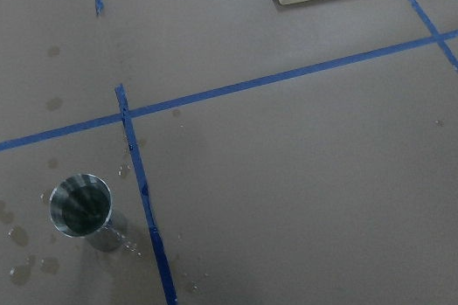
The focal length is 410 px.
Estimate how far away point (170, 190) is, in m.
0.43
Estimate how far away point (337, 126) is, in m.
0.46
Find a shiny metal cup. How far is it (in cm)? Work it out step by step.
Location: (82, 212)
Edge pixels: (78, 236), (103, 181)
Size in the image = sqrt((103 - 78)**2 + (236 - 181)**2) = 60 px
True size ~ 4.6 cm
Distance = focal length * true size / size in the image = 410 * 4.6 / 60 = 31.4 cm
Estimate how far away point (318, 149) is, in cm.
44.6
